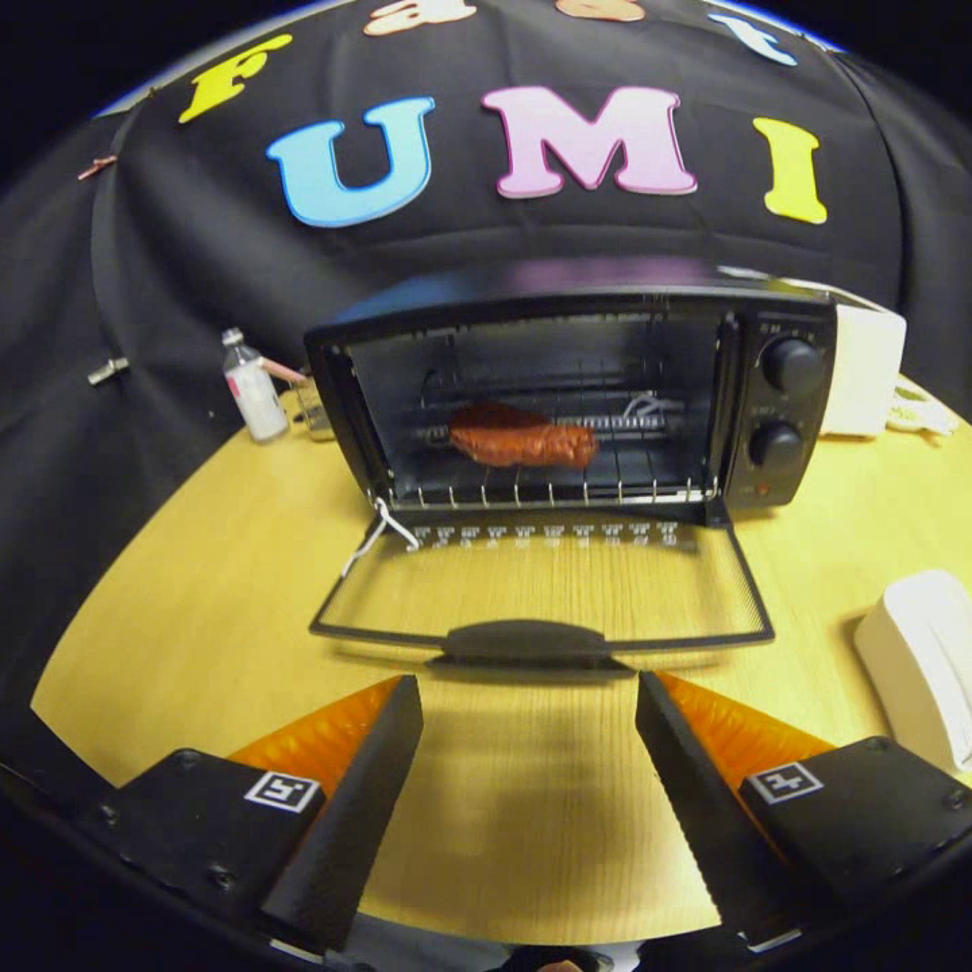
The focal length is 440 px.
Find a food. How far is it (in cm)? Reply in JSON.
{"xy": [523, 439], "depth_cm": 29.6}
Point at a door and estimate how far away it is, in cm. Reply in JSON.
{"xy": [543, 581], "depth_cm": 28.1}
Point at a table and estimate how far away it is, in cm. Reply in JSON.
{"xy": [212, 635], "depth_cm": 27.3}
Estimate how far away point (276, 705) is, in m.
0.222
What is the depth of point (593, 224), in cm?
60.5
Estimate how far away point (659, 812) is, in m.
0.150
